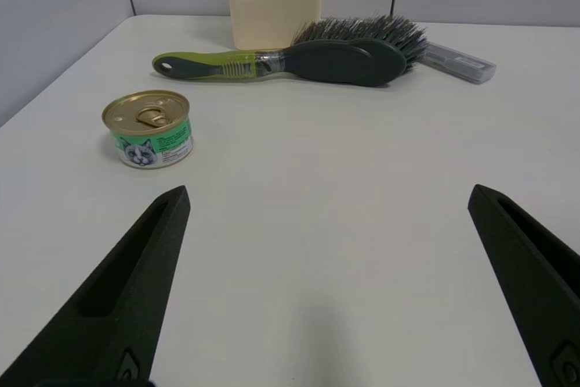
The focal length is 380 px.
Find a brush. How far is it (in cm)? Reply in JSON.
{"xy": [358, 51], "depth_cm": 38.8}
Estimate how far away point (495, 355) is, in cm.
18.8
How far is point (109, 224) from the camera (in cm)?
25.4
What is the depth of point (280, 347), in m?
0.190
